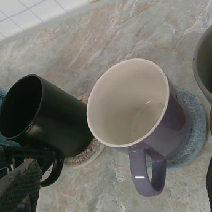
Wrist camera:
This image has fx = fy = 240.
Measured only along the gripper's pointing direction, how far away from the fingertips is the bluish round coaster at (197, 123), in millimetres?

about 148 mm

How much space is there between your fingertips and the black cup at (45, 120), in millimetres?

about 187 mm

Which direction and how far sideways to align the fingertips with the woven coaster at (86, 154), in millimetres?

46 mm left

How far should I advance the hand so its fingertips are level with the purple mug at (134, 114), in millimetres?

about 180 mm

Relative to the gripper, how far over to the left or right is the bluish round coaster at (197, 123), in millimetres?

83 mm right

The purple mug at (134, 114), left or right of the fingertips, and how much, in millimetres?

16 mm right

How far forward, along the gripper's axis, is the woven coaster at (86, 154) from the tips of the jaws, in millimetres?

about 176 mm

